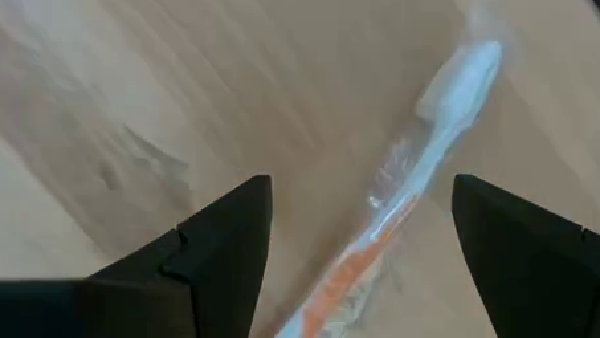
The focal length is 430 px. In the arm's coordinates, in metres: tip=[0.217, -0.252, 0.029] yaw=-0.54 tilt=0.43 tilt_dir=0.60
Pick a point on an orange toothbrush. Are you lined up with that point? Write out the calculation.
Orange toothbrush: at (423, 157)
Spot straight below the gripper: (335, 177)
Offset right in the picture ≈ 0.029 m
Offset up in the picture ≈ 0.007 m
Picture right, in the arm's axes = (cos(yaw), sin(yaw)) = (cos(-0.54), sin(-0.54)) = (0.858, -0.514)
Picture up, in the arm's axes = (-sin(yaw), cos(yaw)) = (0.514, 0.858)
Move = offset right × picture right + offset up × picture up = 0.029 × (0.858, -0.514) + 0.007 × (0.514, 0.858) = (0.028, -0.009) m
Goal = tip + move = (0.217, -0.252) + (0.028, -0.009) = (0.245, -0.261) m
Length of the move = √(0.028² + (-0.009)²) = 0.029 m
Lined up (within 0.02 m)? 0.029 ≥ 0.02, so no
